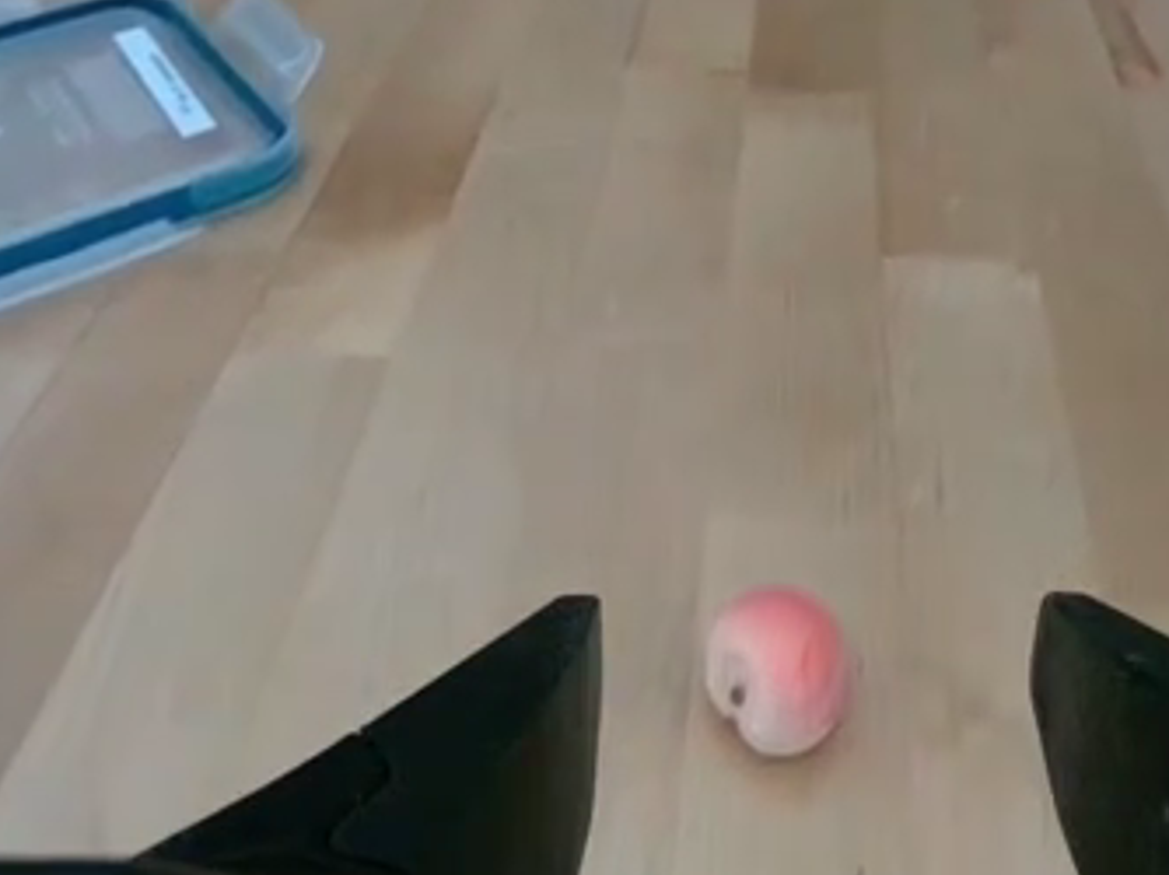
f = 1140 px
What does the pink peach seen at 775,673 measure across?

2.9 cm

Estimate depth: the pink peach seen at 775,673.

22.4 cm

